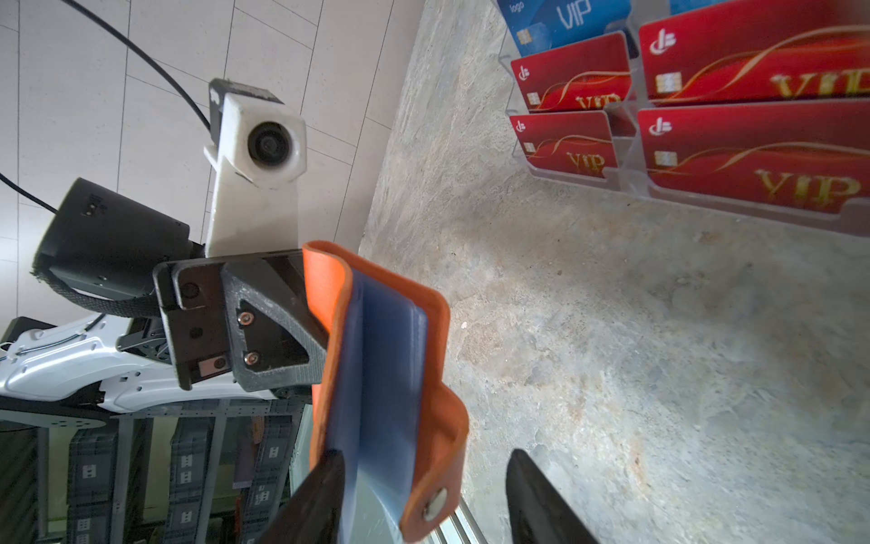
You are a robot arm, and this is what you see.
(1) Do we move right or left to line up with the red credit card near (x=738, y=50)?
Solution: Looks like right.
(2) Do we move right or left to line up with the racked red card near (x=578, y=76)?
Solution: Looks like right.
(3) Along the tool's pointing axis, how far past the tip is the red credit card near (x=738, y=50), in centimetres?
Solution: 8.4 cm from the fingertips.
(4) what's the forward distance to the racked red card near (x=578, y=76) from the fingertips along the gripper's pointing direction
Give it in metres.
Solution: Roughly 0.155 m ahead of the tips.
